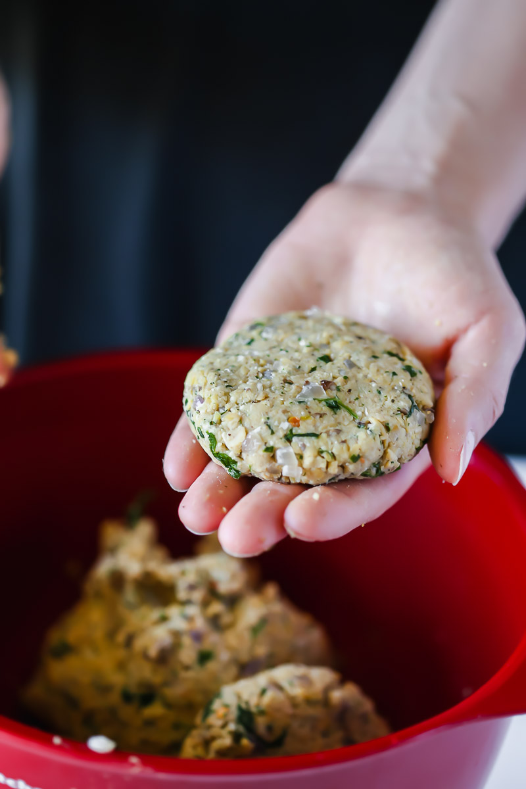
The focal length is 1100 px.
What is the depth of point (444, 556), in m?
0.468
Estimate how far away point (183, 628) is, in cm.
45.1
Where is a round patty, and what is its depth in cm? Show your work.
Position in the image: (308, 401)
Endpoints: (183, 398), (434, 401)
Size in pixels = sqrt((434 - 183)**2 + (401 - 398)**2) = 251 px
Actual size ~ 8.8 cm
Distance = focal length * actual size / size in pixels = 1100 * 8.8 / 251 = 38.6 cm
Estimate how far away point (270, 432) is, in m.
0.372
